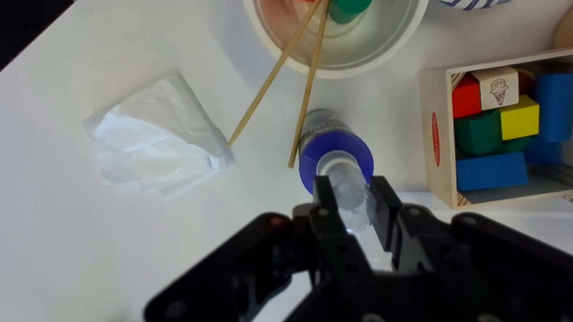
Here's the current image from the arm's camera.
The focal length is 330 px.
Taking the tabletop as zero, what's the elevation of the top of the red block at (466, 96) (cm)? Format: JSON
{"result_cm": 5.1}
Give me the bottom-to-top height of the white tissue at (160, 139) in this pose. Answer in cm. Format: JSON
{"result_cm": 3.0}
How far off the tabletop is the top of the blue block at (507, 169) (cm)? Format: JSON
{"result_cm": 6.3}
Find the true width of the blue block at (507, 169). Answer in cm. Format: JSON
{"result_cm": 3.0}
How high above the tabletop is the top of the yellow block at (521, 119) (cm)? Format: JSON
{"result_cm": 5.4}
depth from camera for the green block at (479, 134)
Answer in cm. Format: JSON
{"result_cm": 31.1}
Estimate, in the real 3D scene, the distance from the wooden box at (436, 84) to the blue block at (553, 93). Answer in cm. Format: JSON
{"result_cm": 10.4}
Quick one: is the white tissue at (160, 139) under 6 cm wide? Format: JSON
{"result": false}
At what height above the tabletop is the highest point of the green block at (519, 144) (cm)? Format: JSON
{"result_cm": 4.2}
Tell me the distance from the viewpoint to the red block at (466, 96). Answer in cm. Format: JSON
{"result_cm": 30.0}
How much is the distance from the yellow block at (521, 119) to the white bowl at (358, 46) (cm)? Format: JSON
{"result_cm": 16.4}
